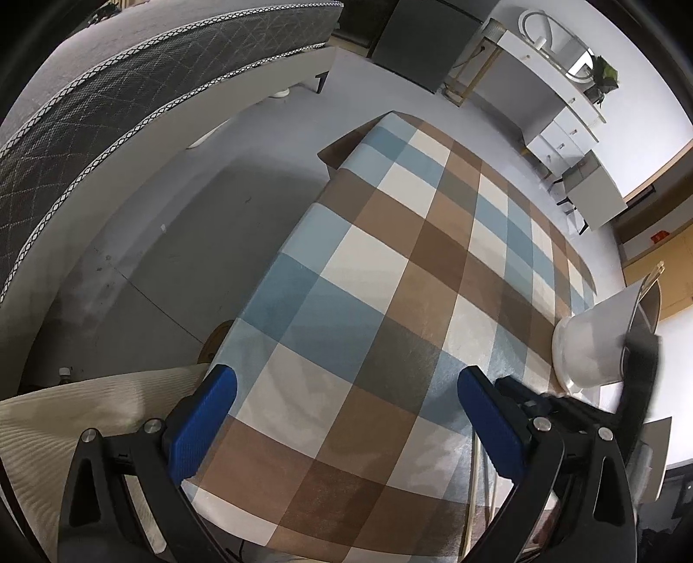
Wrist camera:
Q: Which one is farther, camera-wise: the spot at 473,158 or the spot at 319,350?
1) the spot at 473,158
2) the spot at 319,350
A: 1
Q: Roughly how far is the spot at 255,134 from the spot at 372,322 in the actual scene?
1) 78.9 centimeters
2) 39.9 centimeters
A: 1
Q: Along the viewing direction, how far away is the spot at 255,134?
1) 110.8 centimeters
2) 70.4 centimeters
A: 2
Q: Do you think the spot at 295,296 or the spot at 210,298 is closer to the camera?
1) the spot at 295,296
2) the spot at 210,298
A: 1
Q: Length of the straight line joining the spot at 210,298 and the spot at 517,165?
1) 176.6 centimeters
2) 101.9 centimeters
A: 1
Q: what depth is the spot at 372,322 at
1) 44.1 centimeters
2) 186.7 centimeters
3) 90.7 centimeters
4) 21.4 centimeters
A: 4
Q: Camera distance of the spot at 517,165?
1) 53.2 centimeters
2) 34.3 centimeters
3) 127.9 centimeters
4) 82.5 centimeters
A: 3
